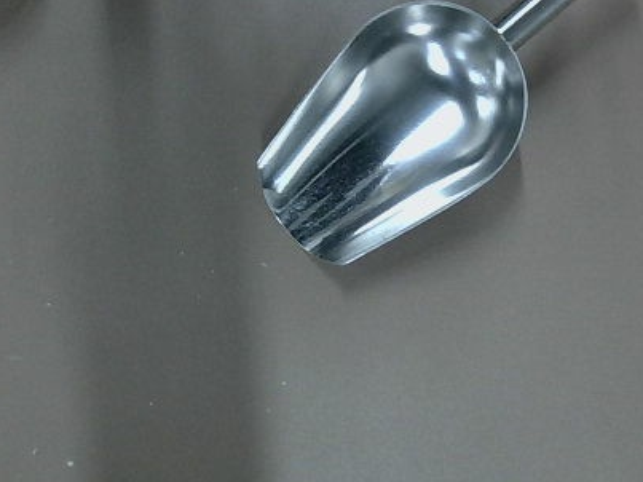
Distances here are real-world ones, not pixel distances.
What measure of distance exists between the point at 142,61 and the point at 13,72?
0.068 m

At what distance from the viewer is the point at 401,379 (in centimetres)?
38.8

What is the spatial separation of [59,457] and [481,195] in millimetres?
257

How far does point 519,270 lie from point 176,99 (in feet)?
0.667

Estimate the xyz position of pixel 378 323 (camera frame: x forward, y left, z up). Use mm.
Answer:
(389, -30, -43)

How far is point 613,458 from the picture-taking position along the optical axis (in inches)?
14.89

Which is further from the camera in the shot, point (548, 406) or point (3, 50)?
point (3, 50)

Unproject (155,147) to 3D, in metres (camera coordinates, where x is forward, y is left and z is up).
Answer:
(0.399, 0.087, 0.050)

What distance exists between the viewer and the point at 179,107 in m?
0.398

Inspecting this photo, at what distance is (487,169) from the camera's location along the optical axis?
1.149 feet

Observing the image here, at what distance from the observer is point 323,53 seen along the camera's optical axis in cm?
39.3

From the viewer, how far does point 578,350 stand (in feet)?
1.248

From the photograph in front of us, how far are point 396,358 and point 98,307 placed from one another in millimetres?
158

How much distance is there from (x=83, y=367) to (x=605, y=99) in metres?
0.309

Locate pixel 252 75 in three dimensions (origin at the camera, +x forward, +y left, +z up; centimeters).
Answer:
(39.6, 3.7, 8.8)

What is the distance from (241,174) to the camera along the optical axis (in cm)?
39.5

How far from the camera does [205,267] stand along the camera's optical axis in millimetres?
396

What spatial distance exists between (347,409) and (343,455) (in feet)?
0.078

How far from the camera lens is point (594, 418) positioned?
379 mm
